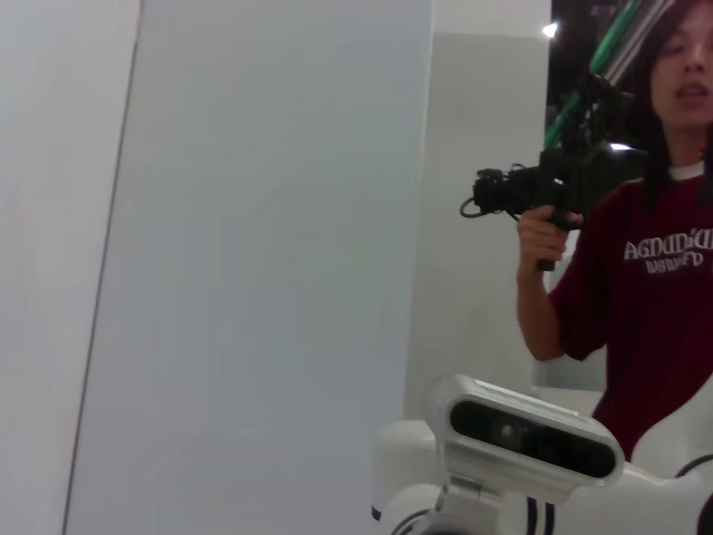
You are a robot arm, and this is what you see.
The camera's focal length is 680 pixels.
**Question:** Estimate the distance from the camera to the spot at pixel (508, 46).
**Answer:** Approximately 1.732 m.

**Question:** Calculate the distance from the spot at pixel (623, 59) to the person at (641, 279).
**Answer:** It's about 2.324 m.

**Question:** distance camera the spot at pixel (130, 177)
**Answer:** About 0.828 m from the camera.

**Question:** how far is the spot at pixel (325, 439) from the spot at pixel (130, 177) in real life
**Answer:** Best guess: 0.393 m.

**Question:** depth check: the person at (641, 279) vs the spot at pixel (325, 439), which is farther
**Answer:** the person at (641, 279)

